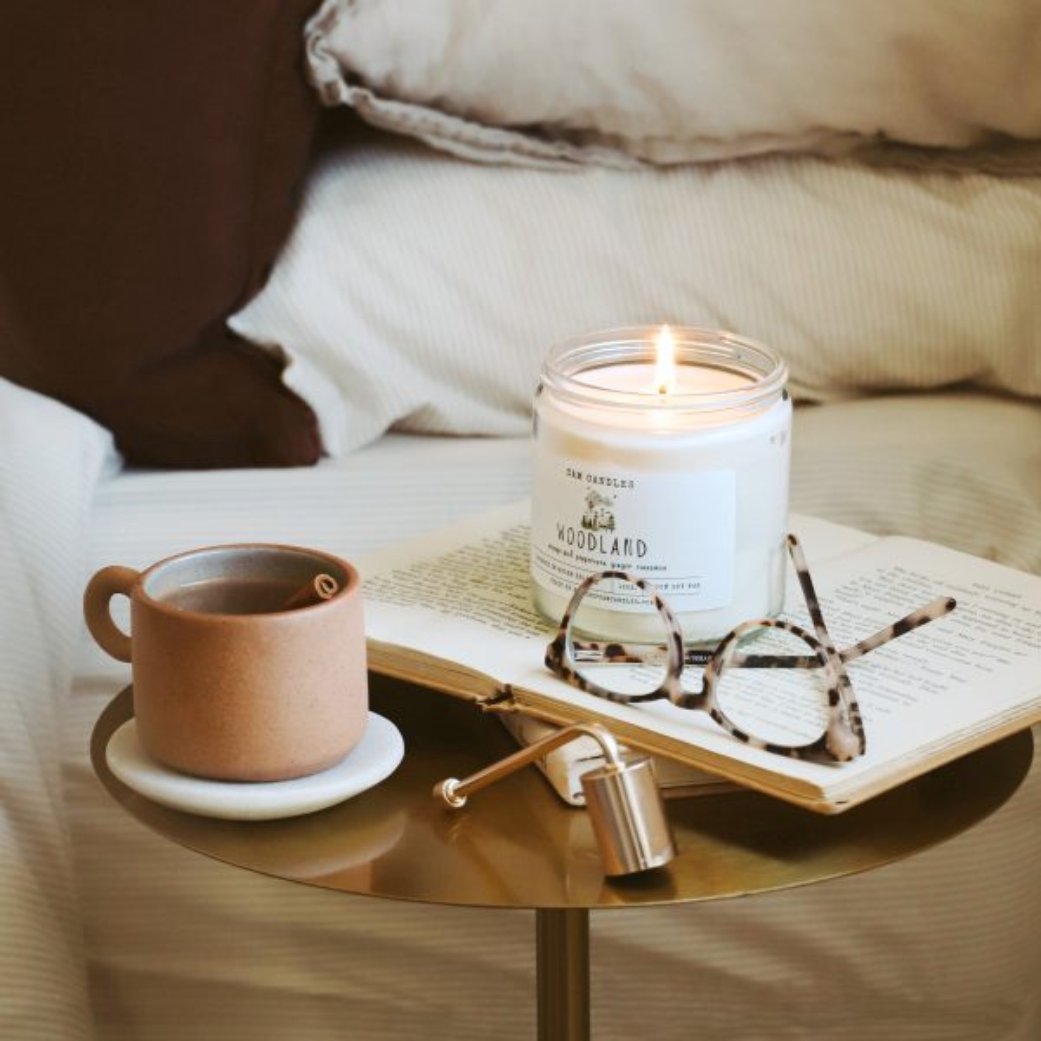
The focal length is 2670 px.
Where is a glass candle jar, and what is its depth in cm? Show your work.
Position in the image: (663, 474)
Opposite edges: (642, 328), (691, 641)
Apparent size = sqrt((691 - 642)^2 + (641 - 328)^2) = 317 px
True size ≈ 11.9 cm
Depth = focal length * true size / apparent size = 2670 * 11.9 / 317 = 100.2 cm
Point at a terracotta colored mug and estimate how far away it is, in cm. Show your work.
Position in the image: (240, 660)
Opposite edges: (84, 594), (365, 715)
Apparent size = sqrt((365 - 84)^2 + (715 - 594)^2) = 306 px
True size ≈ 10.8 cm
Depth = focal length * true size / apparent size = 2670 * 10.8 / 306 = 94.2 cm
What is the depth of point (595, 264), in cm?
134.8
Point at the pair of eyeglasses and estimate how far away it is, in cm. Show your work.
Position in the image: (733, 674)
Opposite edges: (556, 635), (851, 687)
Apparent size = sqrt((851 - 556)^2 + (687 - 635)^2) = 300 px
True size ≈ 11.1 cm
Depth = focal length * true size / apparent size = 2670 * 11.1 / 300 = 98.8 cm
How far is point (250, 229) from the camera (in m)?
1.312
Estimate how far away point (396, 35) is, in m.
1.303
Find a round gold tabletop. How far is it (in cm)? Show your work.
Position in the image: (563, 837)
Opposite edges: (118, 802), (986, 816)
Apparent size = sqrt((986 - 118)^2 + (816 - 802)^2) = 868 px
True size ≈ 30.7 cm
Depth = focal length * true size / apparent size = 2670 * 30.7 / 868 = 94.4 cm
